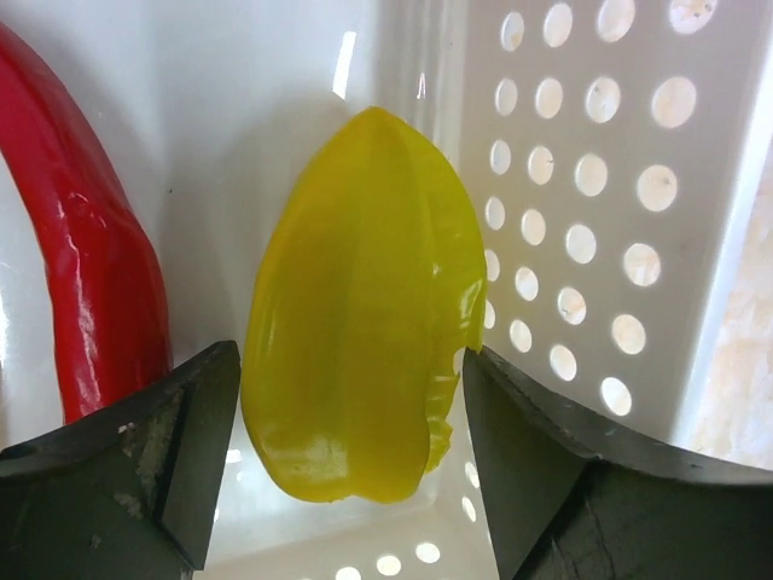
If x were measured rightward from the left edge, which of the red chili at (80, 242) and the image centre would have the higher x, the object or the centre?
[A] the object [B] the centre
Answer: B
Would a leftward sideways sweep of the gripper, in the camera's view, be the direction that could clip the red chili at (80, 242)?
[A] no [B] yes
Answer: B
